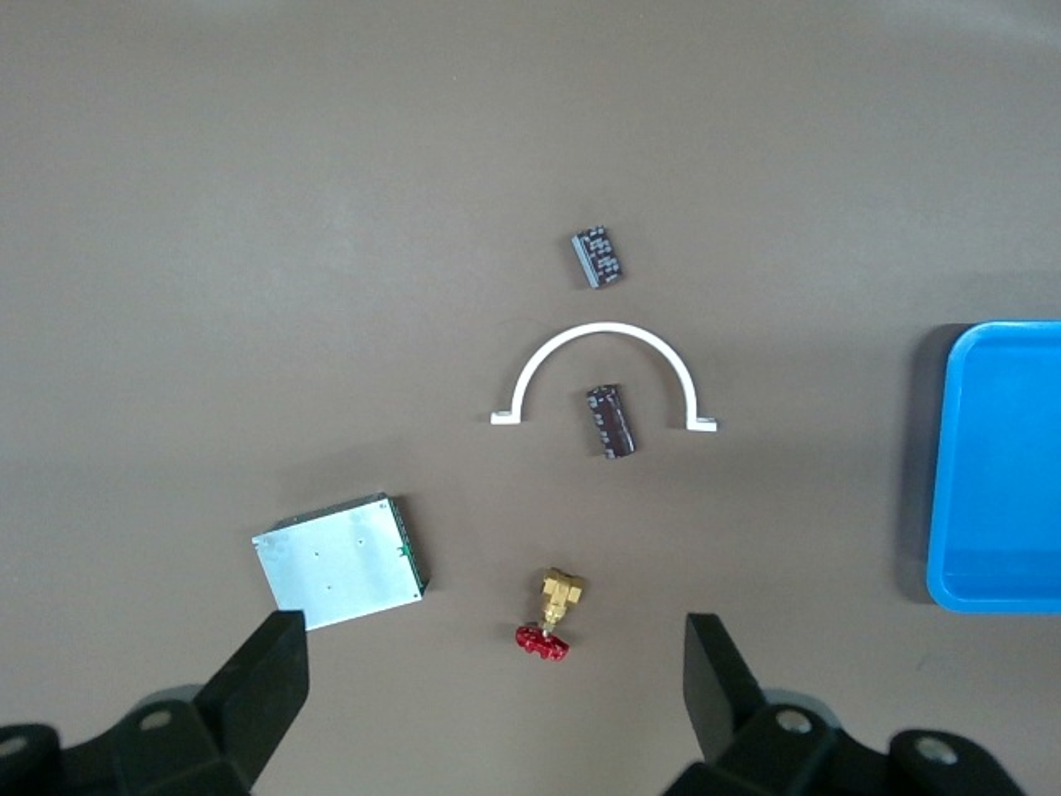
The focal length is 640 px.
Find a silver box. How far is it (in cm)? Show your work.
Location: (340, 563)
Edges: (269, 583), (409, 543)
Span in pixels = sqrt((409 - 269)^2 + (583 - 543)^2) = 146 px
Real span: about 13.3 cm
Depth = focal length * real span / span in pixels = 640 * 13.3 / 146 = 58.3 cm
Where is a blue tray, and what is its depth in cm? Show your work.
Location: (957, 481)
Edges: (993, 322), (993, 612)
Span in pixels = 612 - 322 = 290 px
Real span: about 26.4 cm
Depth = focal length * real span / span in pixels = 640 * 26.4 / 290 = 58.3 cm
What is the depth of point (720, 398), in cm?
58.3
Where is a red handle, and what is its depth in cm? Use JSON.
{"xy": [542, 644], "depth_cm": 58.8}
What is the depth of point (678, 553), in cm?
60.6
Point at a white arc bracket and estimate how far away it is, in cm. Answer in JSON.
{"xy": [605, 329], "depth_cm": 55.3}
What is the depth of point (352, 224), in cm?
56.3
